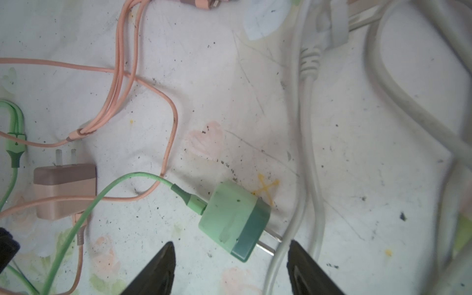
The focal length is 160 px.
Prompt: Suppose the plug @ <61, 179> leans over sideways onto the green charger @ <236, 213>. Which side of the plug @ <61, 179> should be propped, right or left, camera's view?
Response: right

Prompt: If the gripper's lateral error is its position minus the plug @ <61, 179>'s, with rightward positive in the camera view, is that error positive or negative?
Response: positive

